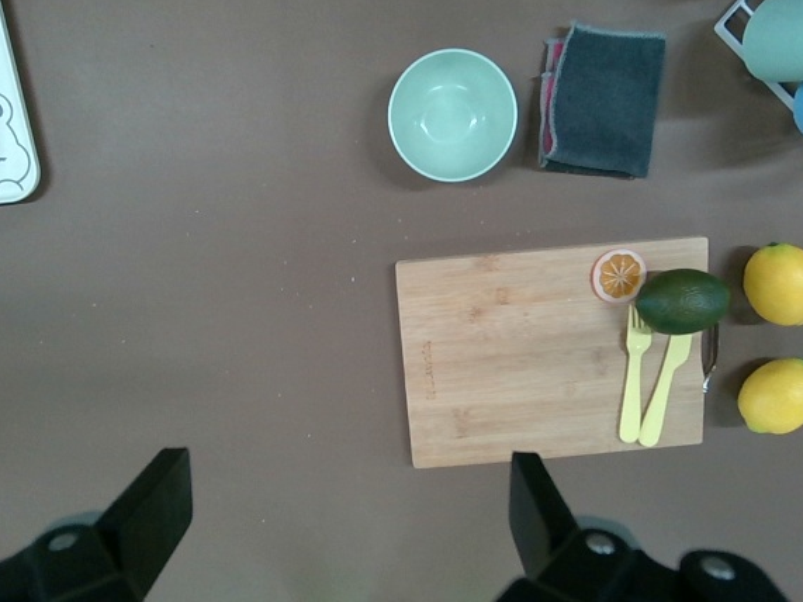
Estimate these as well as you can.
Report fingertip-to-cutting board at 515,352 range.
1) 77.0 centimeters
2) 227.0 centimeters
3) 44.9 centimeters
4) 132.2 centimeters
3

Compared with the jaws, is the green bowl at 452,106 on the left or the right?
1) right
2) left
1

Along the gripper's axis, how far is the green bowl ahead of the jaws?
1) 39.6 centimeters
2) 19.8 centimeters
1

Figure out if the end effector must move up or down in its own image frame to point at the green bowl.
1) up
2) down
1

